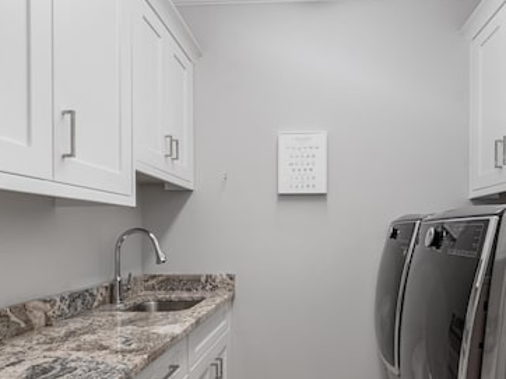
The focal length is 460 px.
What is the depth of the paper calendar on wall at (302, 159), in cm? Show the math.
Edges: (302, 130), (302, 195)
Actual size ≈ 36.4 cm
Size in pixels = 195 - 130 = 65 px
Depth = focal length · actual size / size in pixels = 460 · 36.4 / 65 = 257.6 cm
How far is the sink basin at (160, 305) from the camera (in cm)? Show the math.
Edges: (128, 306), (198, 303)
Actual size ≈ 35.5 cm
Size in pixels = √((198 - 128)² + (306 - 303)²) = 70 px
Depth = focal length · actual size / size in pixels = 460 · 35.5 / 70 = 233.3 cm
